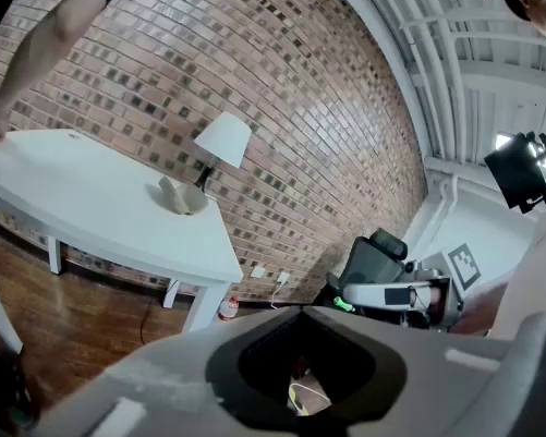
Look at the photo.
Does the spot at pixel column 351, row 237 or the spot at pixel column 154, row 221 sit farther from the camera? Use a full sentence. Between the spot at pixel column 351, row 237 and the spot at pixel column 154, row 221, the greater distance from the camera belongs to the spot at pixel column 351, row 237.
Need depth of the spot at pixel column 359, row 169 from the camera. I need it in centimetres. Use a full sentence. From the viewpoint of this photo, the spot at pixel column 359, row 169 is 117.0 cm away.
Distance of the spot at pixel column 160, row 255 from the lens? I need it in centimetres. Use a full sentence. Along the camera's viewing axis, the spot at pixel column 160, row 255 is 27.6 cm out.
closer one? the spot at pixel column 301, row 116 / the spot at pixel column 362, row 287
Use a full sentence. From the camera's viewpoint, the closer of the spot at pixel column 301, row 116 and the spot at pixel column 362, row 287 is the spot at pixel column 362, row 287.
